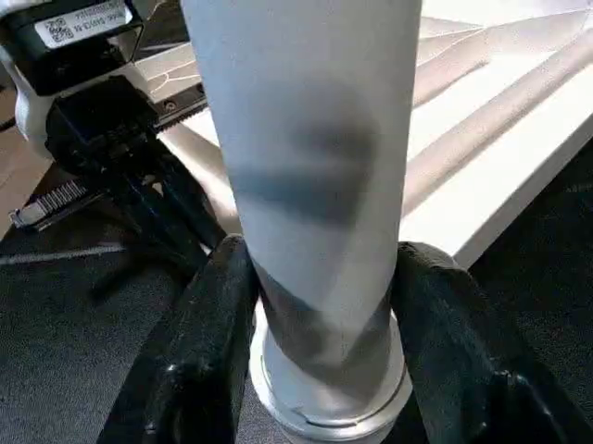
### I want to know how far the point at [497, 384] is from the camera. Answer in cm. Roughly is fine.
Its depth is about 6 cm.

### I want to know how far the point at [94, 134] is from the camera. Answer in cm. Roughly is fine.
Its depth is about 18 cm.

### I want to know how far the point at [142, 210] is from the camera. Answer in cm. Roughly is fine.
Its depth is about 20 cm.

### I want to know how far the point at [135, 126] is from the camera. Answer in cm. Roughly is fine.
Its depth is about 19 cm.

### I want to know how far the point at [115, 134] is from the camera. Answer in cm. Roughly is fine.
Its depth is about 18 cm.

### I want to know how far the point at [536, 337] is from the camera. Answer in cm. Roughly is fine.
Its depth is about 18 cm.

